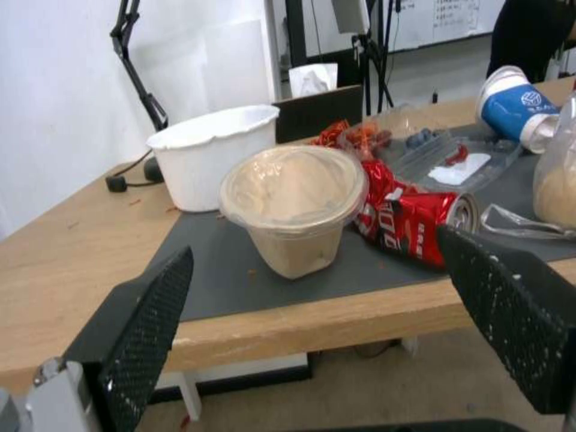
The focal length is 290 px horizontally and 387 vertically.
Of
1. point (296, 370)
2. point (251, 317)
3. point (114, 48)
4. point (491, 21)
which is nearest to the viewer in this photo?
point (251, 317)

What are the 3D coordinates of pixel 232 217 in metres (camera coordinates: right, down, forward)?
(-0.047, 0.000, 0.251)

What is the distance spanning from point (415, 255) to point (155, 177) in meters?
0.58

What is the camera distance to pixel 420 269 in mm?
263

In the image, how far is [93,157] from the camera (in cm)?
85.4

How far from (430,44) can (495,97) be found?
2.38m

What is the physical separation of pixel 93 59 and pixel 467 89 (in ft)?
10.11

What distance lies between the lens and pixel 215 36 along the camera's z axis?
73.5 centimetres

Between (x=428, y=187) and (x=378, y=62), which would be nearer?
(x=428, y=187)

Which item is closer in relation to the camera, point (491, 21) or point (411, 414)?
point (411, 414)

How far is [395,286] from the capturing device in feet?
0.83

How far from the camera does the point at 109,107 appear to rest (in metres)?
0.82

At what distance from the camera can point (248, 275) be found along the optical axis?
30.7 cm

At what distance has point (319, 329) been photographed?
23.7cm

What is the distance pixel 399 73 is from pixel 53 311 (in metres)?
2.94

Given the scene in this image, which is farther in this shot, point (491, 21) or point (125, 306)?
point (491, 21)

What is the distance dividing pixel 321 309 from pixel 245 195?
14.1 cm

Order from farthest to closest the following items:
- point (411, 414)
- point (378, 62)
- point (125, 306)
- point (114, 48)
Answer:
point (378, 62) → point (411, 414) → point (114, 48) → point (125, 306)

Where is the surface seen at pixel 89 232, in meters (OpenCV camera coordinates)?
(-0.335, 0.019, 0.491)

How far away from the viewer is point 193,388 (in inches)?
46.46

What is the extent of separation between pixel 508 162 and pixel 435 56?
2.72m

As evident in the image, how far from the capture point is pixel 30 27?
0.75 metres

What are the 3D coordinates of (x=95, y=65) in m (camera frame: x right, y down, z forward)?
(-0.518, -0.309, 0.785)
